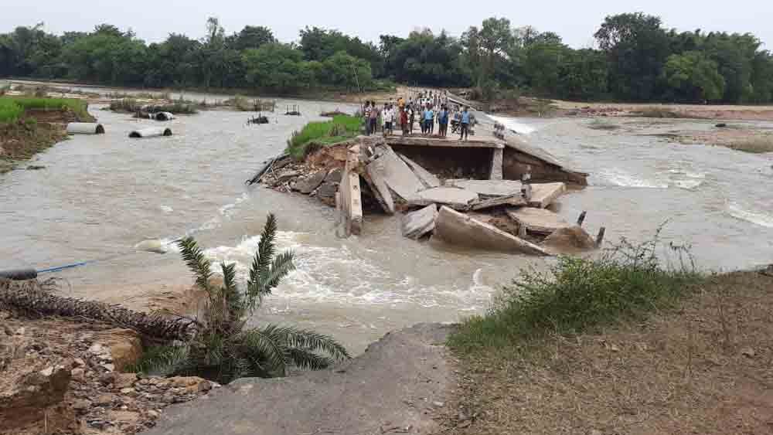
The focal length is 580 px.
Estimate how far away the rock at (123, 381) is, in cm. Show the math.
Opposite edges: (113, 381), (137, 379)
Real span ~ 22.8 cm
Apparent span = sqrt((137 - 113)**2 + (381 - 379)**2) = 24 px
Depth = focal length * real span / apparent span = 580 * 22.8 / 24 = 551.0 cm
